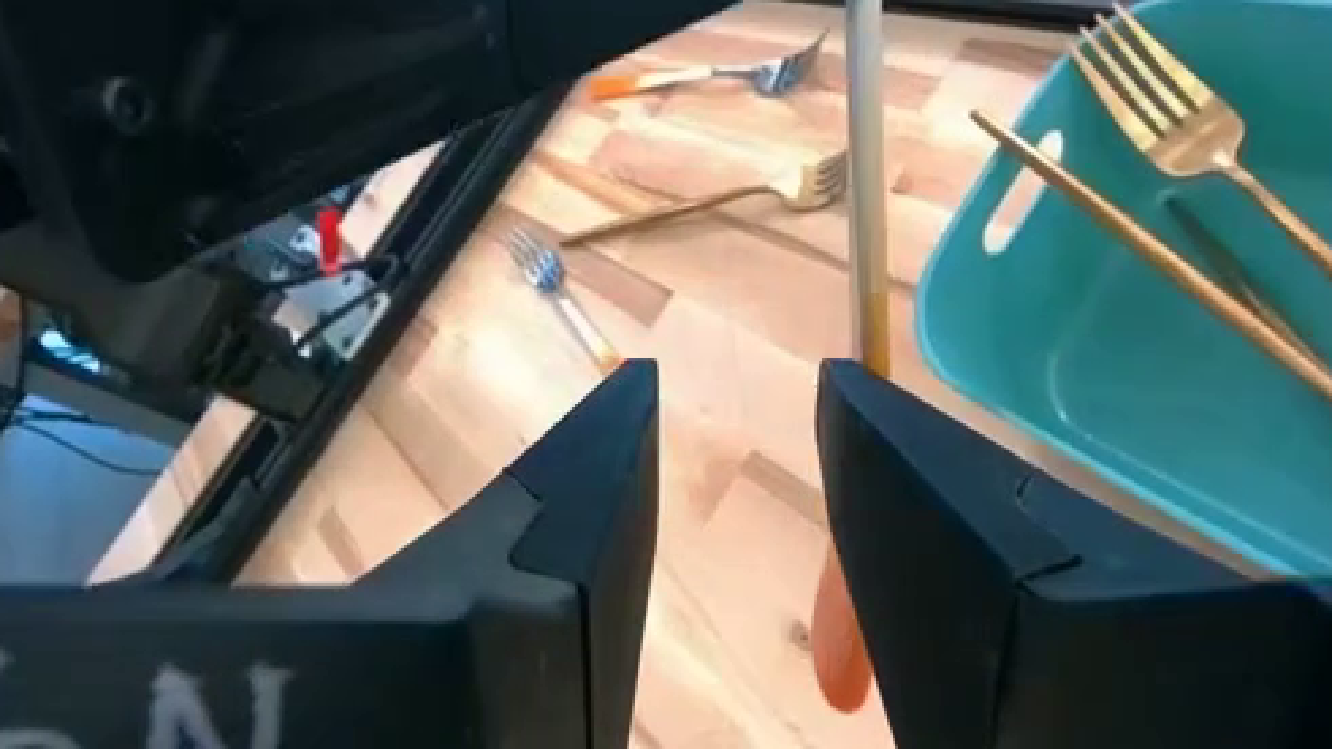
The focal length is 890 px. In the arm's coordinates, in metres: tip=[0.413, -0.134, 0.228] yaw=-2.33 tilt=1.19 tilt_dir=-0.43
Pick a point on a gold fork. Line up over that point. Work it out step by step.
Gold fork: pixel (807, 188)
Going straight down, the gripper lands at: (1212, 741)
Error right in the picture ~ -0.091 m
Error up in the picture ~ 0.254 m
Picture right, in the arm's axes = (cos(yaw), sin(yaw)) = (cos(-2.33), sin(-2.33)) = (-0.688, -0.725)
Picture up, in the arm's axes = (-sin(yaw), cos(yaw)) = (0.725, -0.688)
Move = error right * picture right + error up * picture up = -0.091 * (-0.688, -0.725) + 0.254 * (0.725, -0.688) = (0.247, -0.109) m
Target = tip + move = (0.413, -0.134) + (0.247, -0.109) = (0.660, -0.243) m
Length of the move = sqrt(0.247**2 + (-0.109)**2) = 0.270 m
Lined up before moving (within 0.02 m)? 0.270 >= 0.02, so no
